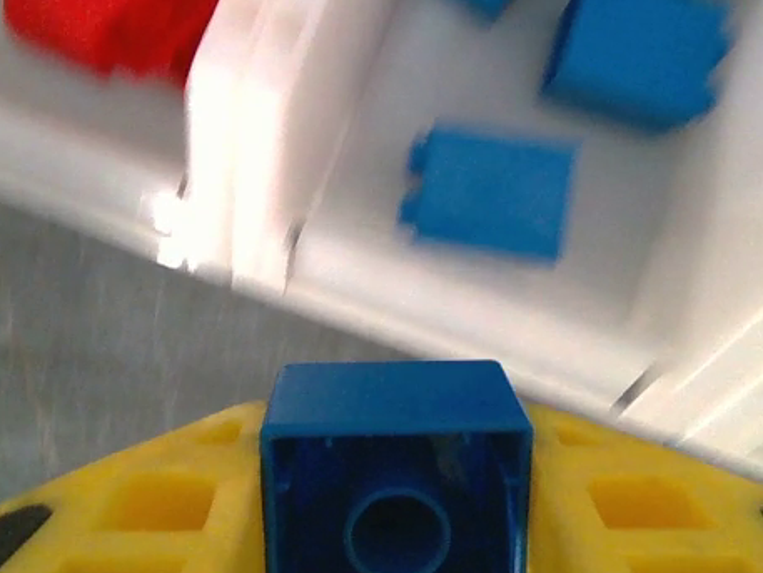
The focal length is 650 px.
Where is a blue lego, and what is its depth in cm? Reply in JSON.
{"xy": [396, 481], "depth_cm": 7.9}
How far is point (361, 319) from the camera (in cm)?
16.9
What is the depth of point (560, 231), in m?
0.167
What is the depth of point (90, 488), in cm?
6.8
